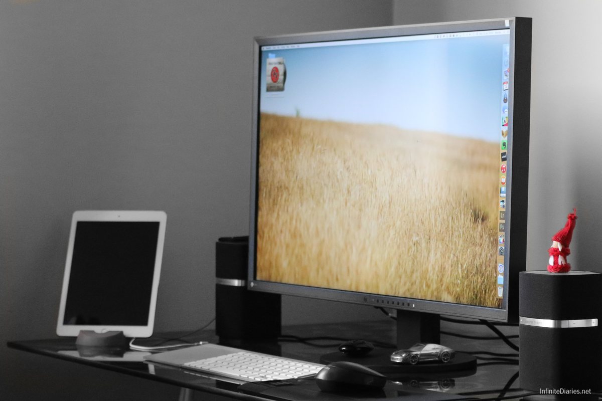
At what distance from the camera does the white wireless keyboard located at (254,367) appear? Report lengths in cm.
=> 175.3 cm
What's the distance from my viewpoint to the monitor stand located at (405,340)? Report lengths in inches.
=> 75.1 in
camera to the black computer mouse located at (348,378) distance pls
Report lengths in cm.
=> 156.4 cm
